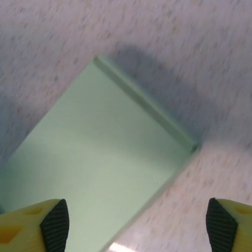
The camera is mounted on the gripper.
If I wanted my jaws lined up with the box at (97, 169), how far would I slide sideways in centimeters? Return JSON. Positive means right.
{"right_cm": -2.9}
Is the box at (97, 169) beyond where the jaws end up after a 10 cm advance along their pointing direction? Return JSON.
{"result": false}
